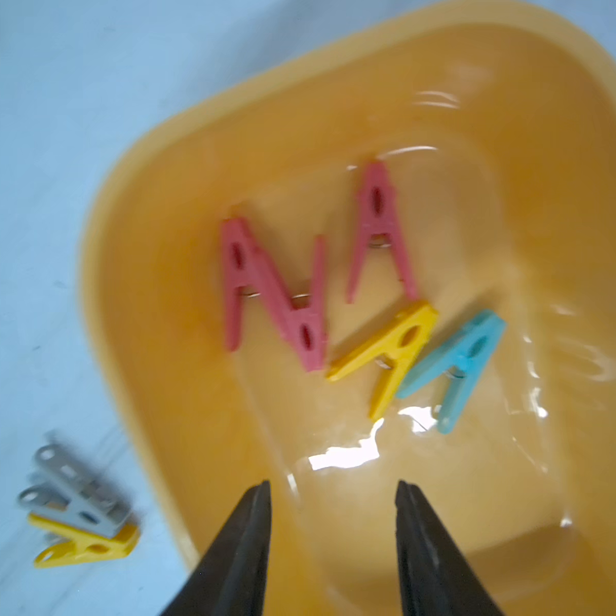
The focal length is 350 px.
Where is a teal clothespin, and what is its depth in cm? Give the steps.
Position in the image: (464, 353)
Endpoints: (432, 352), (478, 378)
Apparent size = √((478 - 432)² + (378 - 352)²) = 53 px
Real size ≈ 2.3 cm
Distance from the camera = focal length × real size / apparent size = 350 × 2.3 / 53 = 15.2 cm
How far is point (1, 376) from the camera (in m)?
0.173
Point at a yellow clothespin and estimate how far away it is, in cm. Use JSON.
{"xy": [399, 341], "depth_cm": 15.2}
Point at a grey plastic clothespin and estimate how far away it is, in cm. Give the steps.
Position in the image: (70, 499)
Endpoints: (45, 479), (129, 512)
Apparent size = √((129 - 45)² + (512 - 479)²) = 90 px
Real size ≈ 4.7 cm
Distance from the camera = focal length × real size / apparent size = 350 × 4.7 / 90 = 18.3 cm
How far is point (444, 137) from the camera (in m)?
0.145
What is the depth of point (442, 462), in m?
0.170
